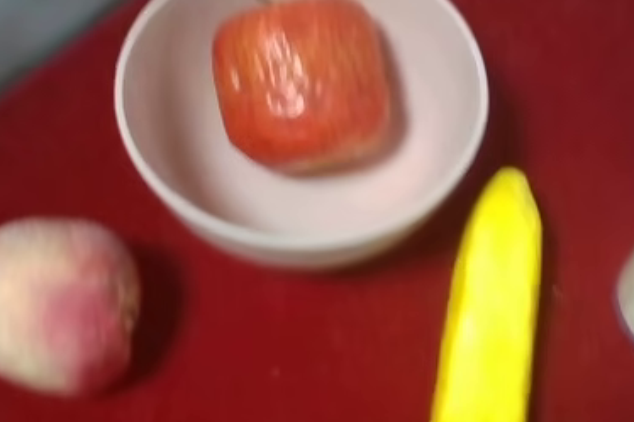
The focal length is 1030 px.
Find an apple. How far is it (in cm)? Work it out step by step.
Pixel: (300, 75)
Endpoints: (219, 99), (388, 70)
Size in the image = √((388 - 219)² + (99 - 70)²) = 171 px
Actual size ≈ 7.0 cm
Depth = focal length × actual size / size in the image = 1030 × 7.0 / 171 = 42.2 cm
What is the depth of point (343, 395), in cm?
40.8
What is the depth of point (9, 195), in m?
0.450
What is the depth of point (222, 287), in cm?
42.9
